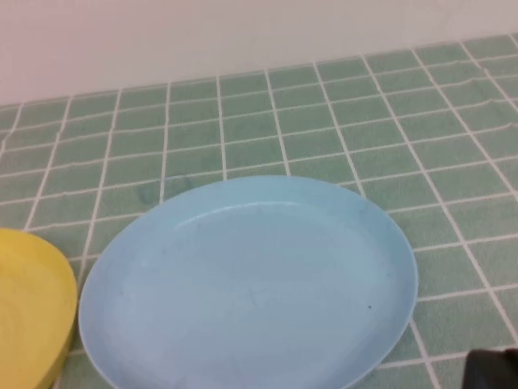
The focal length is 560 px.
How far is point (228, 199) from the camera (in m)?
0.393
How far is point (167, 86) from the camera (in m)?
0.529
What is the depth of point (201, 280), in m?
0.346
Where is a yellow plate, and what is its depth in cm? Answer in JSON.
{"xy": [19, 329], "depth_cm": 33.1}
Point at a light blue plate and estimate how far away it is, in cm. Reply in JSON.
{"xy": [248, 294], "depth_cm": 33.5}
